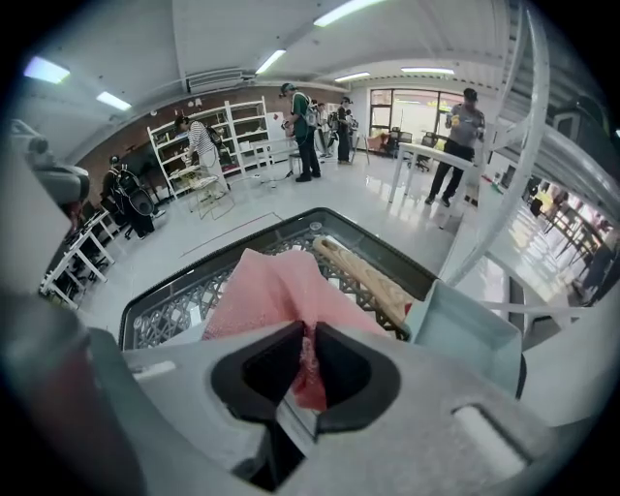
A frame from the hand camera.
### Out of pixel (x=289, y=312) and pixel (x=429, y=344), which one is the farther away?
pixel (x=429, y=344)

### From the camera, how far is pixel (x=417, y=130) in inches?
117.0 inches

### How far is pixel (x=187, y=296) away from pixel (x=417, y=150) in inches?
81.0 inches

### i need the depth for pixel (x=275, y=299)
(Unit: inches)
4.8 inches

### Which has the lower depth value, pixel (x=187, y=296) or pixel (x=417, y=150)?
pixel (x=187, y=296)

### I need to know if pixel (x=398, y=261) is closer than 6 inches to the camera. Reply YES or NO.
NO

